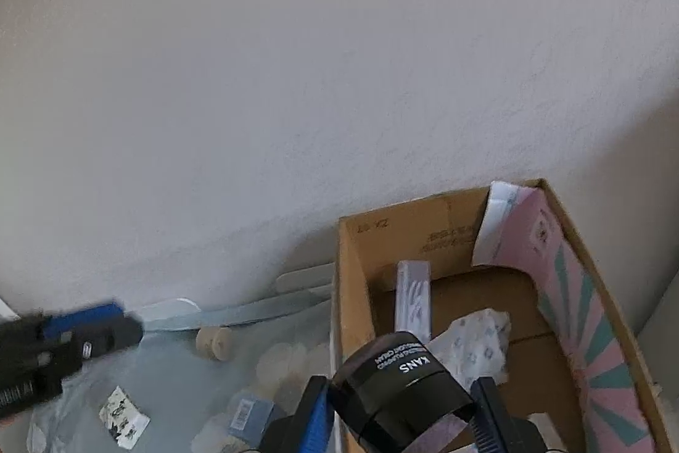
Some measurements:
If the left and right halves of the photo were swapped, would the patterned pouch end up in the left half?
yes
If this scene were split into depth-ordered layers for compositing, would the layer for the black jar sit above the layer for the beige round lid?
yes
Reading the objects left to right like words in a sentence, does the beige round lid come after or before the black jar?
before
If I'm looking into the lens and want the printed tag at 124,417 moved next to the patterned pouch, do I move it to my left or right?
left
To stretch a string straight from the camera to one object, which needs the shorter string, the beige round lid or the black jar?
the black jar
If the black jar drifted to the right in the image, would it gain clearance from the printed tag at 124,417?
yes
